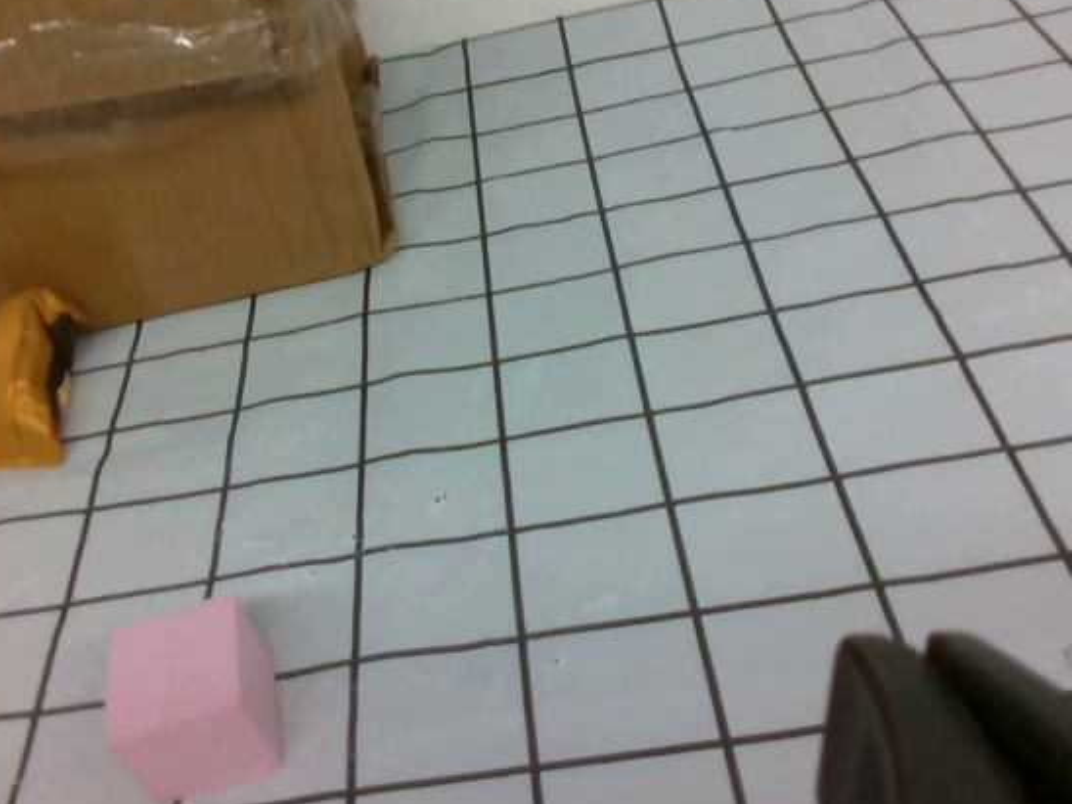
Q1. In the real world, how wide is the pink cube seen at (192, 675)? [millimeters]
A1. Best guess: 53mm.

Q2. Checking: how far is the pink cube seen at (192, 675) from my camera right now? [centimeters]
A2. I'd estimate 32.7cm.

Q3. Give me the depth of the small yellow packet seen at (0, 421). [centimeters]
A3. Close to 43.5cm.

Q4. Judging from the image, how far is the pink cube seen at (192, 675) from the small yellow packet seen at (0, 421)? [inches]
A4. approx 6.2in

